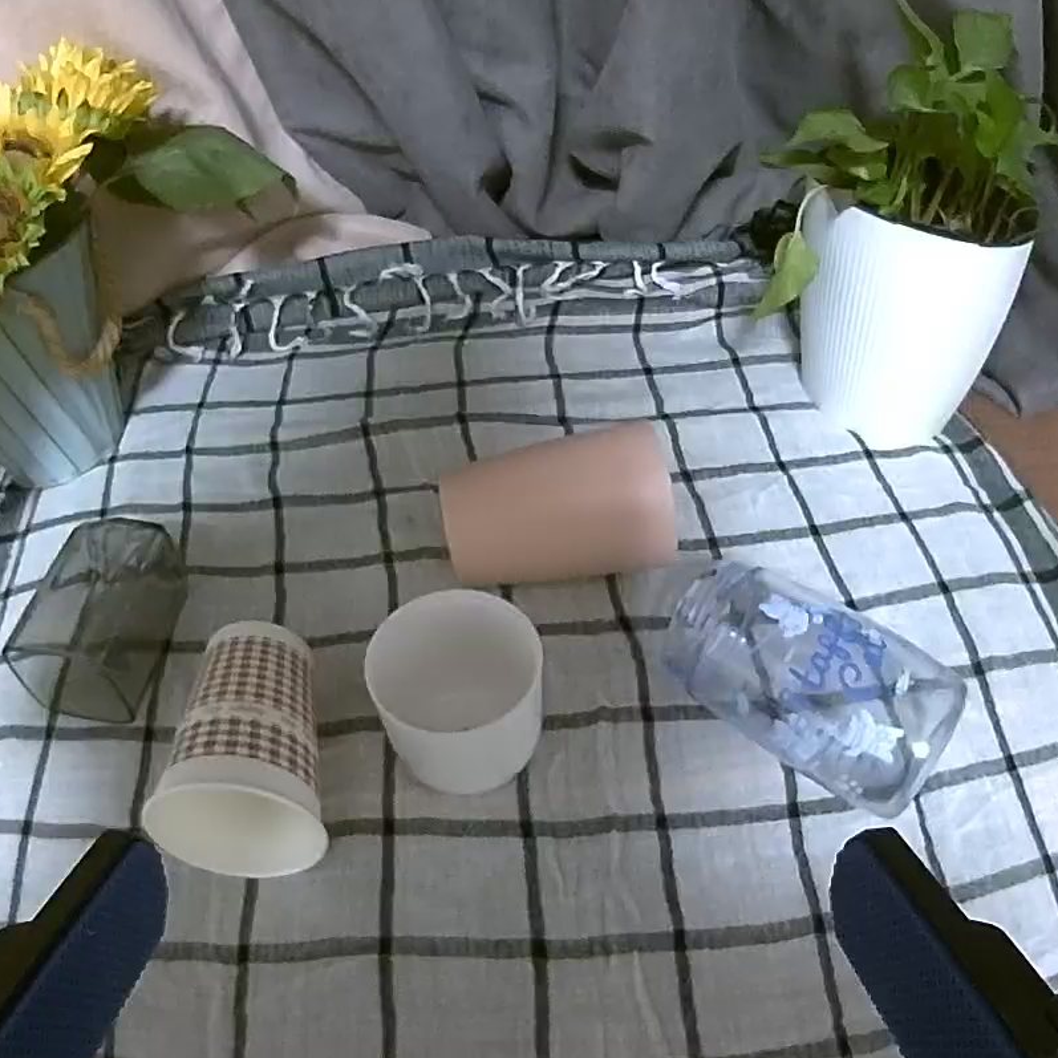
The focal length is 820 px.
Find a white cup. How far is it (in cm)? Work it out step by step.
Location: (458, 686)
Opposite edges: (453, 588), (453, 794)
Span in pixels = 794 - 588 = 206 px
Real span ~ 8.3 cm
Distance = focal length * real span / span in pixels = 820 * 8.3 / 206 = 33.0 cm
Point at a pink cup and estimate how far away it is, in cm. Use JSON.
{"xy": [560, 505], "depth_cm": 37.1}
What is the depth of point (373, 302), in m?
0.560
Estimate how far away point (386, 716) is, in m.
0.302
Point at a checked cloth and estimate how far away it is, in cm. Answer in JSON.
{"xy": [485, 1018], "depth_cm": 28.1}
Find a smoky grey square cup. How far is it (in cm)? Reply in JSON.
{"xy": [100, 620], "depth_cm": 41.3}
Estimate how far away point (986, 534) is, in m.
0.412
